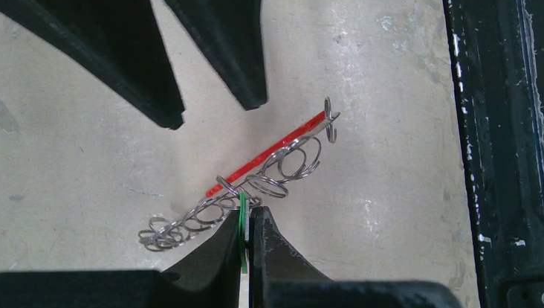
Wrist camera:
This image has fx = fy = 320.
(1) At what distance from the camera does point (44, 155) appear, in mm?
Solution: approximately 253 millimeters
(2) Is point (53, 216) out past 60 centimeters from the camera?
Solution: no
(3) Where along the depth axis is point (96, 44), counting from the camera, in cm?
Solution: approximately 9.0 centimeters
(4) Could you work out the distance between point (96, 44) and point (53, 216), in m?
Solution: approximately 0.220 meters
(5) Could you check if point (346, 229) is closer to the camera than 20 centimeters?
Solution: no
